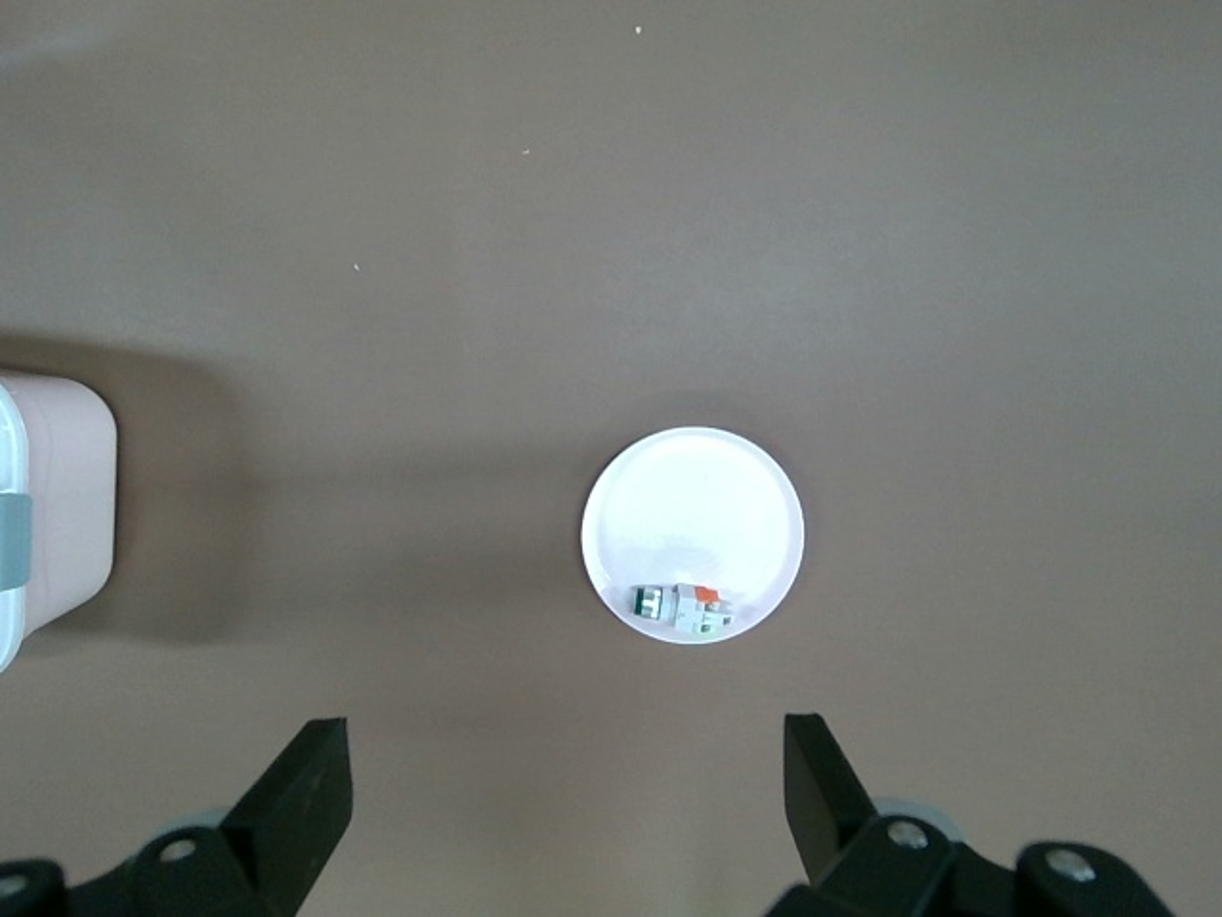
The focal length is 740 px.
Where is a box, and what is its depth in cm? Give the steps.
Pixel: (48, 516)
Edge pixels: (59, 379), (59, 618)
Span in pixels = 618 - 379 = 239 px
Real span ≈ 18.8 cm
Depth = focal length × real span / span in pixels = 740 × 18.8 / 239 = 58.2 cm
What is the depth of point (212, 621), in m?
0.650
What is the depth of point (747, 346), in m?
0.612
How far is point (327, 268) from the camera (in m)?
0.609
